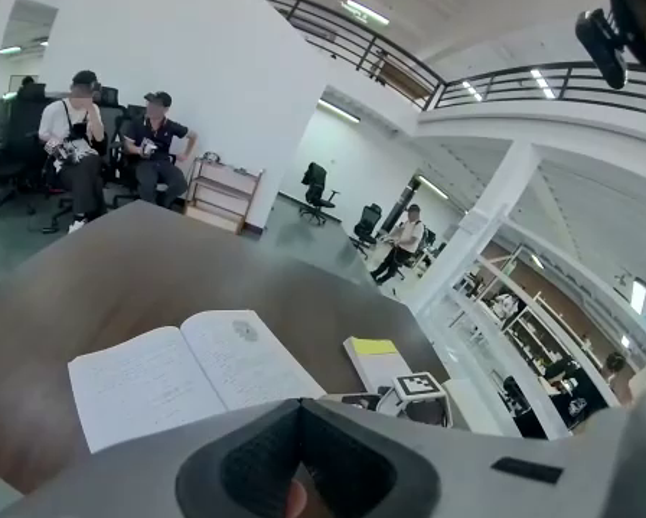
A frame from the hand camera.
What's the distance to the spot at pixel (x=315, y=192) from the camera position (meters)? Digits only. 4.69
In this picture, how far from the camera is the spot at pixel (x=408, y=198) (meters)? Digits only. 5.70
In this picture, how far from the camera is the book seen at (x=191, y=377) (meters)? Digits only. 0.26
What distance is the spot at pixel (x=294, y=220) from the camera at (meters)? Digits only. 4.15
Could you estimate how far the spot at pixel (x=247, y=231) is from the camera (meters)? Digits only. 2.62
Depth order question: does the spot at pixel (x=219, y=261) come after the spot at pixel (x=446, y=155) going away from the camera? no
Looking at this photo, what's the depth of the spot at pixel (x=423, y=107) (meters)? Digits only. 3.89
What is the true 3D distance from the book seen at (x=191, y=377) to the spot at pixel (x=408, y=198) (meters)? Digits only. 6.24
